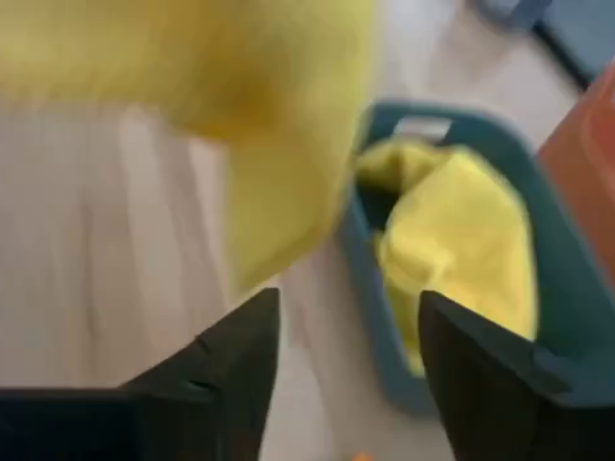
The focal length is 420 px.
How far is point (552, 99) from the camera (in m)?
0.524
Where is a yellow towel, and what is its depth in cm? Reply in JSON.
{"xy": [455, 250], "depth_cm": 24.6}
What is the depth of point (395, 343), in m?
0.215
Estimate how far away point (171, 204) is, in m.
0.275
